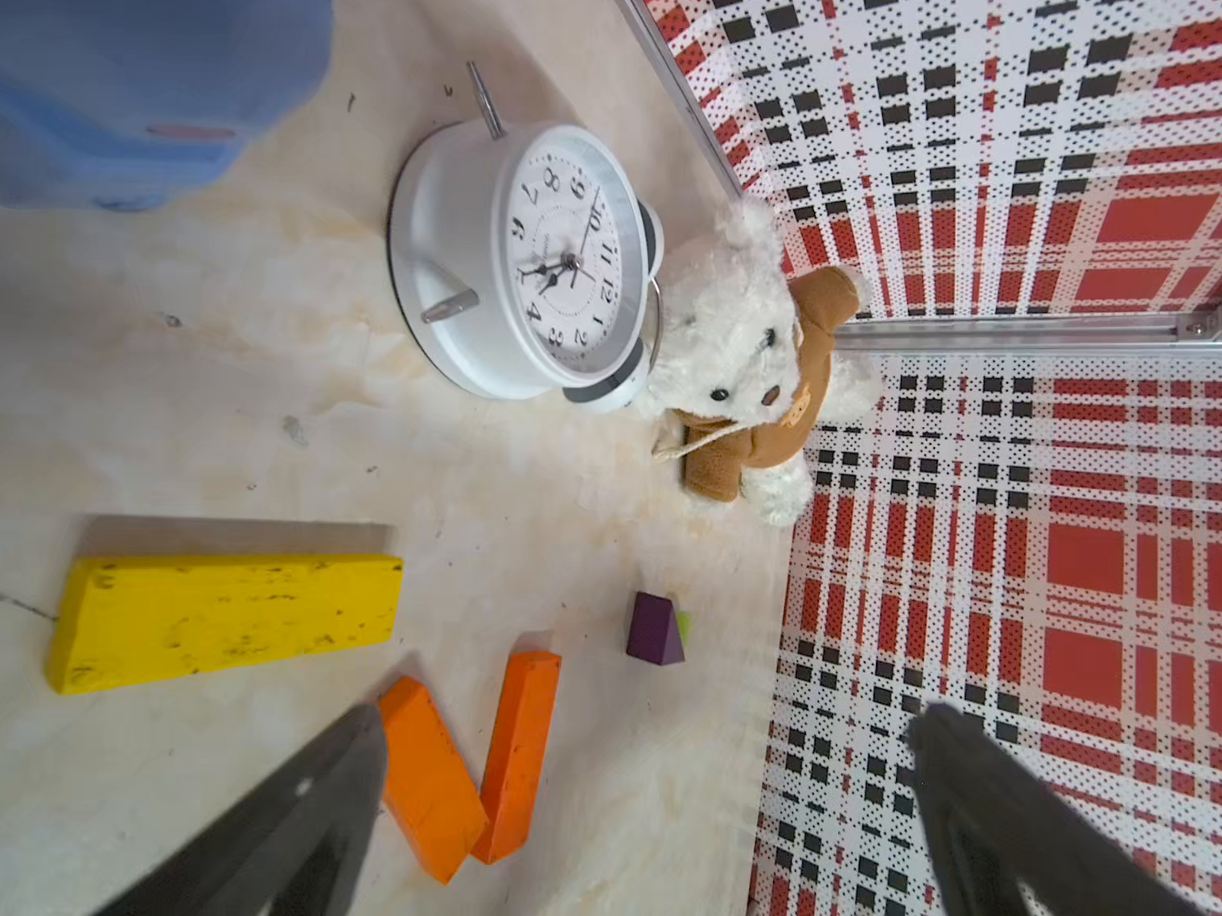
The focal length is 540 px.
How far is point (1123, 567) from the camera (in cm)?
61.3
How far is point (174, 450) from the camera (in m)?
0.157
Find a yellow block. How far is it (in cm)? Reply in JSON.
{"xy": [158, 619], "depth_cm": 14.6}
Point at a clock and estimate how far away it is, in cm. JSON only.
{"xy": [502, 237], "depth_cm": 19.0}
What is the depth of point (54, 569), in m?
0.138
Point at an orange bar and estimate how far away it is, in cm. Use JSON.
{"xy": [512, 777], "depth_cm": 27.4}
